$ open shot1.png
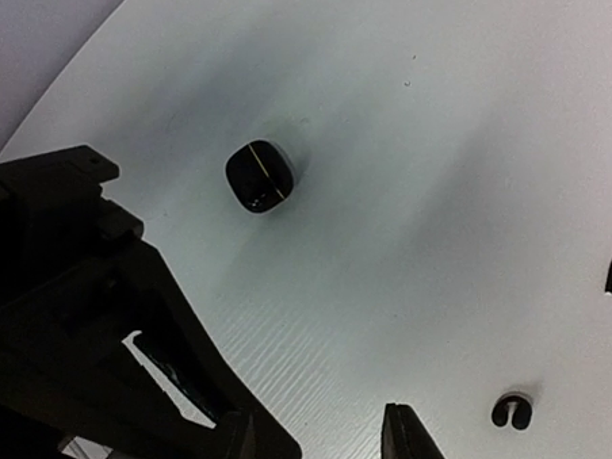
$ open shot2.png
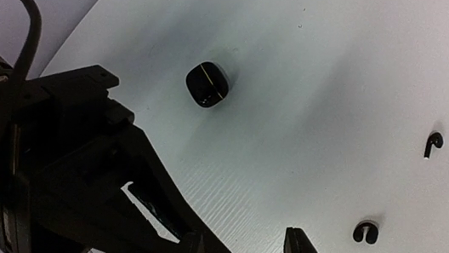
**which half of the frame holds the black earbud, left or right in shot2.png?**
right

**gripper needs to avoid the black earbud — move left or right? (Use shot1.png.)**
left

